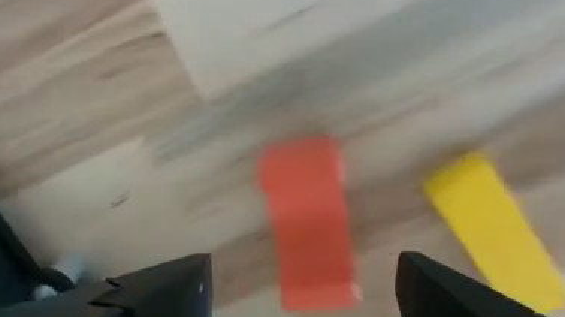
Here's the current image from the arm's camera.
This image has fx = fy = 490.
Prompt: To approach the yellow bar from its side facing away from the gripper, should you come in from the right or left, in the camera's view?
Response: right

Prompt: If a cursor that belongs on the red block at (302, 165) sat on the yellow bar instead, which way would it be off, left or right?
Response: right

